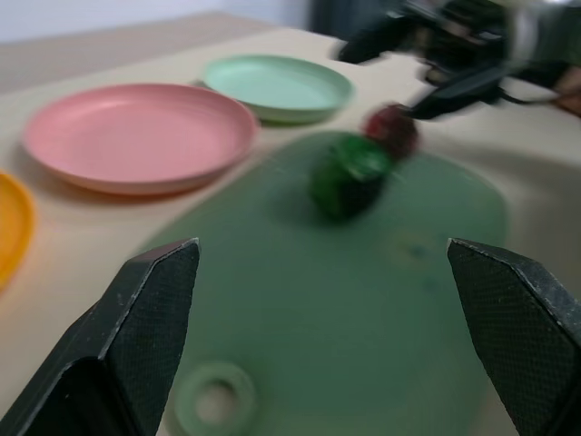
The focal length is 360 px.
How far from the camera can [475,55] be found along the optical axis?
0.820 feet

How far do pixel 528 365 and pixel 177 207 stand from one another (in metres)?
0.240

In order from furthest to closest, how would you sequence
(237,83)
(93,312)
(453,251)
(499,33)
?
(237,83)
(499,33)
(453,251)
(93,312)

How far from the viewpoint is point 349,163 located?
235mm

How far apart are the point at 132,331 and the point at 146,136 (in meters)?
0.310

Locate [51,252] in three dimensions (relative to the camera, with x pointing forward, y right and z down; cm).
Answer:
(22.1, -14.8, 2.1)

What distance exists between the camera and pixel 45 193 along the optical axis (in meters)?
0.262

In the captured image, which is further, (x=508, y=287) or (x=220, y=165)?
(x=220, y=165)

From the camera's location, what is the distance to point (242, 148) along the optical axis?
312 millimetres

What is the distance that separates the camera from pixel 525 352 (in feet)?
0.227

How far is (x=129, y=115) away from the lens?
1.189 feet

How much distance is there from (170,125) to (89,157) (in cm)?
8.8

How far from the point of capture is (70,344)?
5.8cm

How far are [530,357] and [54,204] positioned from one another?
28.5 centimetres

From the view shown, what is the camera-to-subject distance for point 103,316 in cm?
6.2

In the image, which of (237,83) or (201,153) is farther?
(237,83)

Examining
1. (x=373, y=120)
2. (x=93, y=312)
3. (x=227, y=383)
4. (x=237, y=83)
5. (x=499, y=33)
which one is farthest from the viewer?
(x=237, y=83)

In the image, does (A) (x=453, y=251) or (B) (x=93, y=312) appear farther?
(A) (x=453, y=251)

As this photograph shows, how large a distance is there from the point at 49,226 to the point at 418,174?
0.977ft

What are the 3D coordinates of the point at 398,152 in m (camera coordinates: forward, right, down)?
(0.314, 0.095, -0.059)

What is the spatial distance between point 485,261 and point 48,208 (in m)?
0.273

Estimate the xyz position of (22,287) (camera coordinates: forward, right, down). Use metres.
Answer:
(0.201, -0.151, 0.039)

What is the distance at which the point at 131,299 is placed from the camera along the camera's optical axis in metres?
0.064
